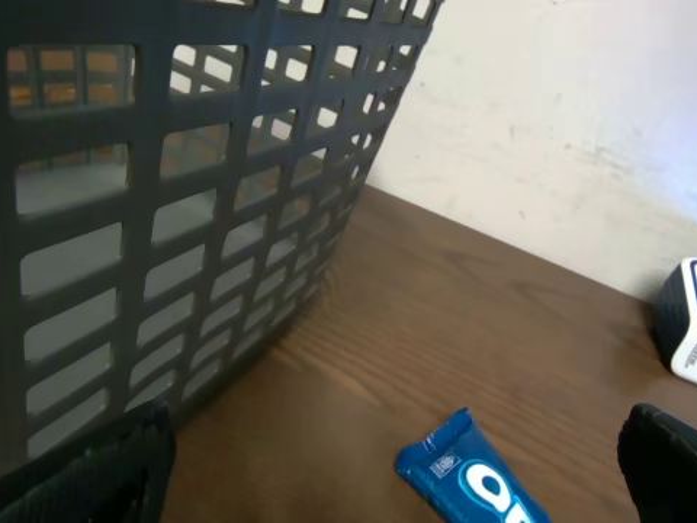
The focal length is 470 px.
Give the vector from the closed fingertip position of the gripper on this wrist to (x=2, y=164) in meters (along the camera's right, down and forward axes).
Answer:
(-0.073, -0.052, -0.001)

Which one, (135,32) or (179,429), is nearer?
(135,32)

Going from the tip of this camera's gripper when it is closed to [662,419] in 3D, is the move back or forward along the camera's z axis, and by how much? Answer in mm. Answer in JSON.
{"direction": "back", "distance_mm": 17}

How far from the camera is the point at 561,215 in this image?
0.56 m

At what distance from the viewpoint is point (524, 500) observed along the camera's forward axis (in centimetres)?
25.6

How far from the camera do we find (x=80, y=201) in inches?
4.54

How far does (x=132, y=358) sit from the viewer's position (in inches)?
6.77

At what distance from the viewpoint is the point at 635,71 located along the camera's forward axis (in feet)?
1.53

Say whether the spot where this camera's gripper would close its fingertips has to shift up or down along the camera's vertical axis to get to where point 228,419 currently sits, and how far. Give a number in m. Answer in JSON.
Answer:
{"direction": "down", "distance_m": 0.059}

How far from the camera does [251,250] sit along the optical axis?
0.21 meters

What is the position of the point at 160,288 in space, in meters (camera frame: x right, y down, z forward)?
(-0.064, 0.009, 0.168)

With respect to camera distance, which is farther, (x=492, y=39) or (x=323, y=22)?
(x=492, y=39)

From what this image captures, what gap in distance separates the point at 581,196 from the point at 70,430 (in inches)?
21.49

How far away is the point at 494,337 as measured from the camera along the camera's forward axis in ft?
1.38

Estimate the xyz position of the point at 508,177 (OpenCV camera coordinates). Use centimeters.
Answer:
(19.8, -10.3, 56.6)

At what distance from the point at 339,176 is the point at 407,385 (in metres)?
0.17

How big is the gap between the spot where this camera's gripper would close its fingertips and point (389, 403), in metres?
0.24

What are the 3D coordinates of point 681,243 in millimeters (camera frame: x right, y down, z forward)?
(396, -22, 522)

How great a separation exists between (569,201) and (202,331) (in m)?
0.48

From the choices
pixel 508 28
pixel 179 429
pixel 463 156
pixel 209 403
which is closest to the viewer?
pixel 179 429

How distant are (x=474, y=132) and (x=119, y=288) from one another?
1.628 feet

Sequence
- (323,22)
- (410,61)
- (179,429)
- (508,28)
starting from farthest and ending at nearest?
(508,28), (179,429), (410,61), (323,22)

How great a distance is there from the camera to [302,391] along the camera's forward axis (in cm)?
31.7

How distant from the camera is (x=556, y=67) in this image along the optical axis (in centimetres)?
49.4

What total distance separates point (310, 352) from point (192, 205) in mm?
200

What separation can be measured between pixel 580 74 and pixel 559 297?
245mm
